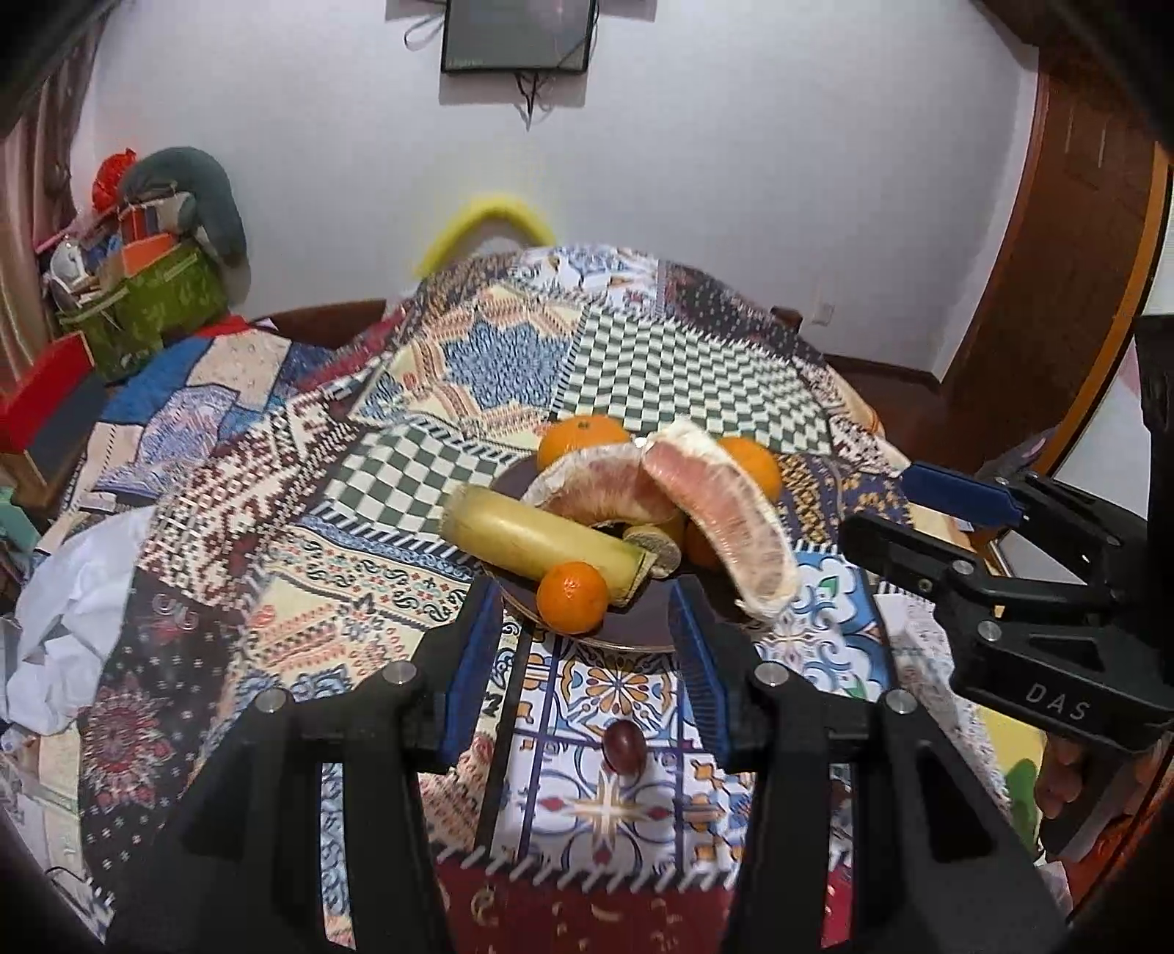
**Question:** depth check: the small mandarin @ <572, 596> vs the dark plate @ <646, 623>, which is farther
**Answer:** The farther one is the dark plate.

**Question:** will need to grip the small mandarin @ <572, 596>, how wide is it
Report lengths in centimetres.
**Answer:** The small mandarin @ <572, 596>: about 3.4 centimetres.

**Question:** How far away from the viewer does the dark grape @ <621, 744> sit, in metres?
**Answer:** Its depth is about 0.176 metres.

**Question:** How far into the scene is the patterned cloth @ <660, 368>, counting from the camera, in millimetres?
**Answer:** Depth: 452 millimetres.

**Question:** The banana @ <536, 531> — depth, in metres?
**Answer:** It's 0.225 metres away.

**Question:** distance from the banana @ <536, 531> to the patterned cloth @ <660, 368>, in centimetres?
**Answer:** Approximately 28.3 centimetres.

